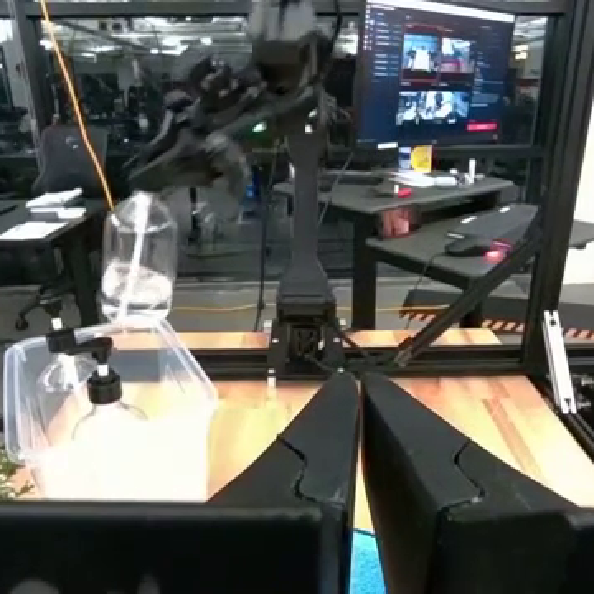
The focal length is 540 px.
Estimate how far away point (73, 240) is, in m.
2.082
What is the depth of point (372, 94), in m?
1.239
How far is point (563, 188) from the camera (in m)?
0.723
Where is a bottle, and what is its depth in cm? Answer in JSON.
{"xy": [137, 278], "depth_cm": 53.8}
